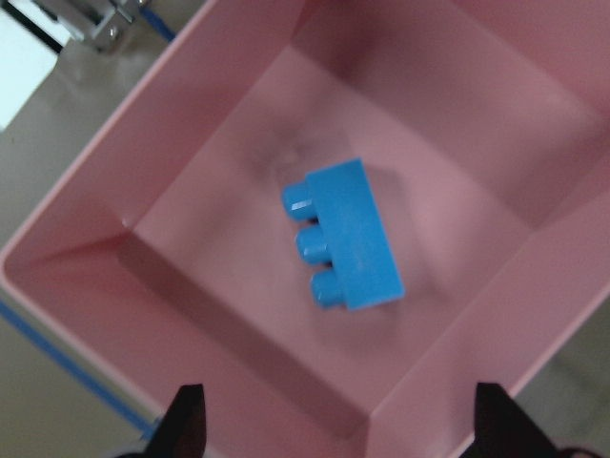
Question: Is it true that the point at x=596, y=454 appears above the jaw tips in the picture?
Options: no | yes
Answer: no

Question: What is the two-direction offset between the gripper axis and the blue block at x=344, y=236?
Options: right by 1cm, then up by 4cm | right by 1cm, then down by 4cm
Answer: right by 1cm, then up by 4cm

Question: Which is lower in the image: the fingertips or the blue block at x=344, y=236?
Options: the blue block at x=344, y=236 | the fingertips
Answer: the fingertips

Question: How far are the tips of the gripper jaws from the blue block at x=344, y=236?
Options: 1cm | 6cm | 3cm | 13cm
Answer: 13cm

